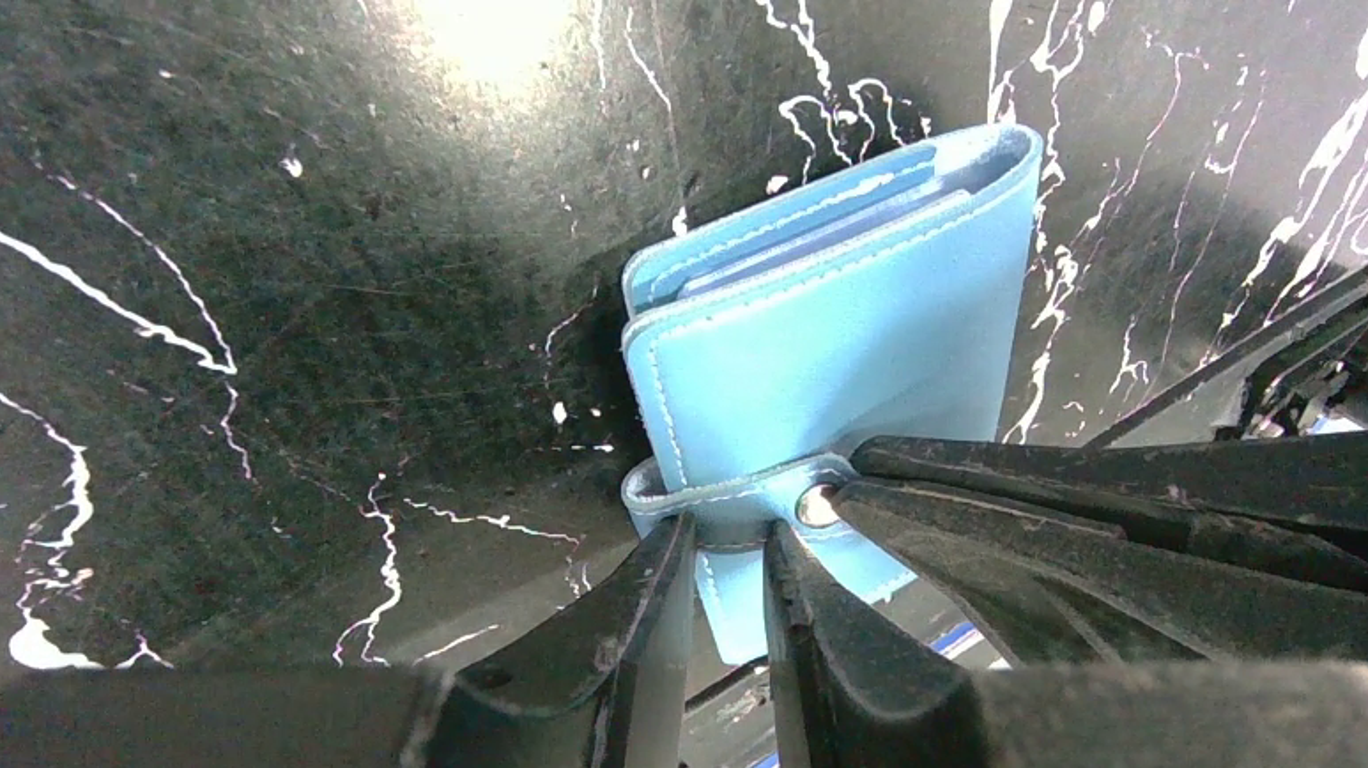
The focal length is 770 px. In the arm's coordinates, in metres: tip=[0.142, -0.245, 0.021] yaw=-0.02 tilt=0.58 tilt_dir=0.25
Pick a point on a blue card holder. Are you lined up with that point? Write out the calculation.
Blue card holder: pixel (816, 337)
Spot straight below the gripper: (720, 523)
Offset right in the picture: about 0.011 m
Offset up in the picture: about 0.046 m
Picture right, in the arm's axes = (cos(yaw), sin(yaw)) = (cos(-0.02), sin(-0.02)) = (1.000, -0.020)
Picture up, in the arm's axes = (-sin(yaw), cos(yaw)) = (0.020, 1.000)
Move = offset right * picture right + offset up * picture up = 0.011 * (1.000, -0.020) + 0.046 * (0.020, 1.000) = (0.012, 0.046) m
New position = tip + move = (0.142, -0.245) + (0.012, 0.046) = (0.154, -0.199) m
Length of the move = sqrt(0.012^2 + 0.046^2) = 0.048 m
Lined up (within 0.02 m)? 0.048 >= 0.02, so no
